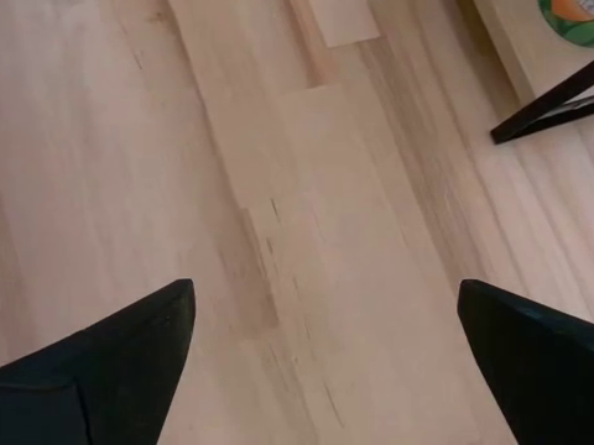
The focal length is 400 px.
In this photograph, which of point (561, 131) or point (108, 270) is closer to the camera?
point (108, 270)

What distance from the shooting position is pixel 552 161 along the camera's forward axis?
0.29 meters

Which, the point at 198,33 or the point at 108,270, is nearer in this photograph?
the point at 108,270

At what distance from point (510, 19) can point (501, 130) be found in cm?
6.9

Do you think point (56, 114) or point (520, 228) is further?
point (520, 228)

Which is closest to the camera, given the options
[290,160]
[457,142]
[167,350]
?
[167,350]

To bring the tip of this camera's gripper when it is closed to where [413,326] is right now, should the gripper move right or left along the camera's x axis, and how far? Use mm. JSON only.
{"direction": "right", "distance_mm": 62}

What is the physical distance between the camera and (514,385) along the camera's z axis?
8.4cm

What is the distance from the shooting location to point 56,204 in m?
0.23

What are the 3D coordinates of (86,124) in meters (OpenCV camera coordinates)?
(-0.127, -0.059, 0.240)

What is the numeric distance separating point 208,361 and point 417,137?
19.7 centimetres

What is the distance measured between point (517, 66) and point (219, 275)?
8.81 inches

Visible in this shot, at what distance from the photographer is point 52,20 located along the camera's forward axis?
250 millimetres

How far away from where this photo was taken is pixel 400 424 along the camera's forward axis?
0.762 feet

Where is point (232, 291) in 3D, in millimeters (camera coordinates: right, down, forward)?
(-38, 40, 233)

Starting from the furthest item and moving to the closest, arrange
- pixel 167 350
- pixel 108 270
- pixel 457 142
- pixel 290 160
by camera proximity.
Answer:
pixel 457 142 → pixel 290 160 → pixel 108 270 → pixel 167 350

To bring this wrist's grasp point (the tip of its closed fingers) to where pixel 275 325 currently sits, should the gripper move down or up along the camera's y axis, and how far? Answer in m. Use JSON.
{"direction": "down", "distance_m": 0.041}

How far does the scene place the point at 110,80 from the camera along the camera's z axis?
248mm

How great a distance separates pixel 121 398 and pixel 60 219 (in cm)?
19.1

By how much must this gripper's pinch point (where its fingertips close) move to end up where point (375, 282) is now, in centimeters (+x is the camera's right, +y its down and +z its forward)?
(3.8, 1.8, 13.9)

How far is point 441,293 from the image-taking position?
253 millimetres

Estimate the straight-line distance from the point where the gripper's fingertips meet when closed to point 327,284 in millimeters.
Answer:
135

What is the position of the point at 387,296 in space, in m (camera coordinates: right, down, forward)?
(0.056, 0.046, 0.248)

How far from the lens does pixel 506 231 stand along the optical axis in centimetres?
27.1

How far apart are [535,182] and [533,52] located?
87 millimetres

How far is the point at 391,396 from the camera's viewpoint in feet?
0.77

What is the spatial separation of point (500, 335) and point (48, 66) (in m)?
0.28
